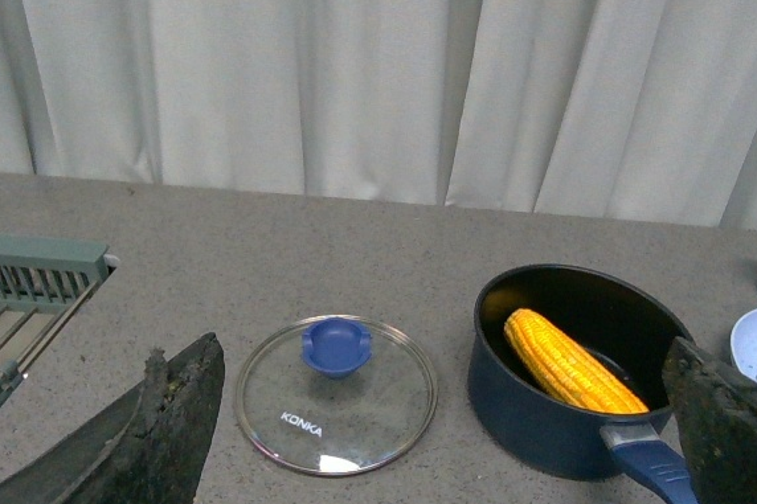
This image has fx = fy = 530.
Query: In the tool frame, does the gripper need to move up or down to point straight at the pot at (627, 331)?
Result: down
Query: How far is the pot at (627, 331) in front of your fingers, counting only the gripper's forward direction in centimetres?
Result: 28.8cm
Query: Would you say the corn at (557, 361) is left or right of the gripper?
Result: right
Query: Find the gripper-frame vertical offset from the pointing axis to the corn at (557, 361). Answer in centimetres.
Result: down: 20.6cm
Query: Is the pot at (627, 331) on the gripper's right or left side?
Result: right
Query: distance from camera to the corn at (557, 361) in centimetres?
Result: 40.7cm
